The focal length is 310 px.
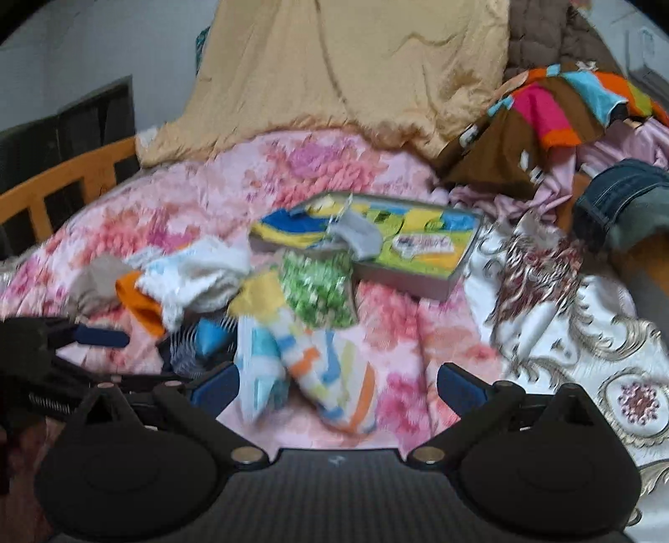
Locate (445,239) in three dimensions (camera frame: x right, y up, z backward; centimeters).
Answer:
(17.4, 8.1, -48.2)

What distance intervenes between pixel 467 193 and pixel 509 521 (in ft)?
2.032

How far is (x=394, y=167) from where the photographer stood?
0.730m

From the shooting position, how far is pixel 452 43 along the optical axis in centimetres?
69.6

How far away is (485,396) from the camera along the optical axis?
0.088 m

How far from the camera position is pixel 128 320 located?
12.57 inches

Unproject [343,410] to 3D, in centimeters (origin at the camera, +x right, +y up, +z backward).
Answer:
(0.3, -9.4, -22.6)

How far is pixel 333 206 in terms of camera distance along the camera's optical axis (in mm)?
664

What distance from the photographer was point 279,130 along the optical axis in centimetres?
81.3

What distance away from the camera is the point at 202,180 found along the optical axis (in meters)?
0.697

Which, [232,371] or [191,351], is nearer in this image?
[232,371]

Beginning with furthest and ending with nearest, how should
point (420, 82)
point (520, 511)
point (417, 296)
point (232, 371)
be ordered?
point (420, 82)
point (417, 296)
point (232, 371)
point (520, 511)

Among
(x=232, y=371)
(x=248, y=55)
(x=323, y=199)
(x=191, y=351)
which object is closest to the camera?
(x=232, y=371)

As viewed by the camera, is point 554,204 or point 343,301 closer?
point 343,301

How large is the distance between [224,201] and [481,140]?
1.920ft

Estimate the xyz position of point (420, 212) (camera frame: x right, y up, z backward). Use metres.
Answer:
(0.159, 0.148, -0.579)

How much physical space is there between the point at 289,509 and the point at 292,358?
19.0cm

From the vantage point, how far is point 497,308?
351 millimetres

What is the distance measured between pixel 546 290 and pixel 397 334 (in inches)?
6.97

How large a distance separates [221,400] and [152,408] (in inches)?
1.37

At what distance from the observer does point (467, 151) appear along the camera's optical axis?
0.600 m

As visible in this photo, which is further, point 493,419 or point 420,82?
point 420,82

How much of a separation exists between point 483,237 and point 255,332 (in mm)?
396
